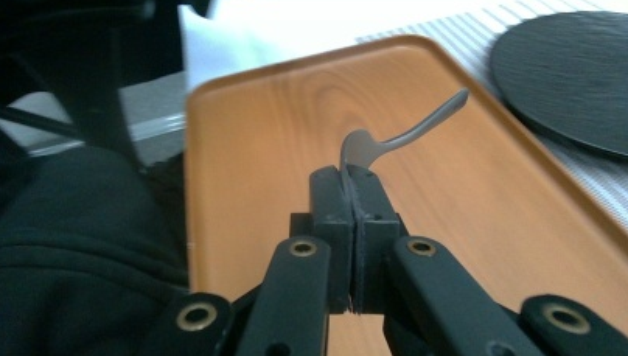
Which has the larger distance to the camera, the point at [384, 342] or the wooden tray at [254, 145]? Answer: wooden tray at [254, 145]
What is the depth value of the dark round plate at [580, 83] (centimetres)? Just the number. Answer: 29.9
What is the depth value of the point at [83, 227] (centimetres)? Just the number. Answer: 21.4
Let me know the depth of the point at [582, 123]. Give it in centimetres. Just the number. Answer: 26.6
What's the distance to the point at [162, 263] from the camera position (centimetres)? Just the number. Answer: 23.5
